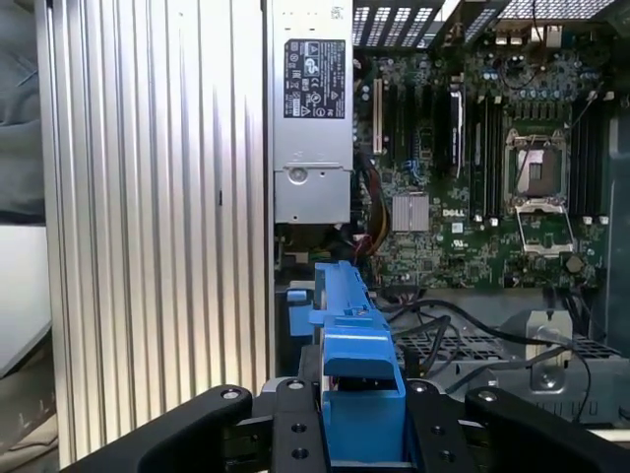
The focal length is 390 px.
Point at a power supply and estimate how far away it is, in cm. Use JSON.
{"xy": [312, 119], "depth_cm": 32.6}
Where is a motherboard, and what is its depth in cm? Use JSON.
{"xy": [472, 158], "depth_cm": 47.5}
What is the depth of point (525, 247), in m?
0.484
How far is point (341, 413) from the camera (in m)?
0.105
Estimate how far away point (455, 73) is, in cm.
41.2
